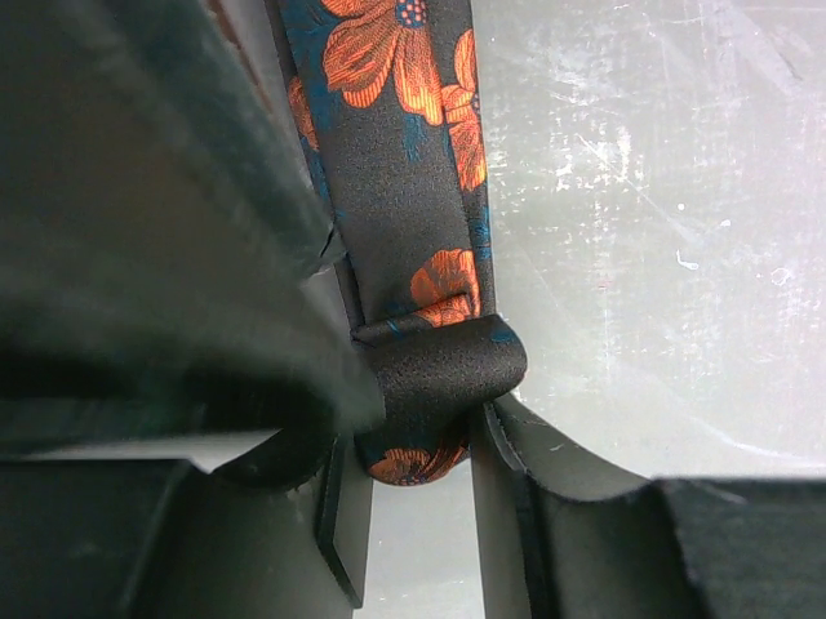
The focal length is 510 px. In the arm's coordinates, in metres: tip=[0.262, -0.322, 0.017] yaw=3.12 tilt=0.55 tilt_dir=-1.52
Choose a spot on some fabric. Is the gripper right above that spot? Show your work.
Fabric: at (380, 71)
Going straight down, the gripper lands at: (422, 375)
Error right in the image ≈ -0.009 m
Error up in the image ≈ 0.081 m
Image right, in the arm's axes = (cos(yaw), sin(yaw)) = (cos(3.12), sin(3.12)) = (-1.000, 0.022)
Image up, in the arm's axes = (-sin(yaw), cos(yaw)) = (-0.022, -1.000)
Move = error right × image right + error up × image up = -0.009 × (-1.000, 0.022) + 0.081 × (-0.022, -1.000) = (0.007, -0.081) m
New position = tip + move = (0.262, -0.322) + (0.007, -0.081) = (0.269, -0.403) m
Length of the move = √(0.007² + (-0.081)²) = 0.081 m
Lined up (within 0.02 m)? 0.081 ≥ 0.02, so no
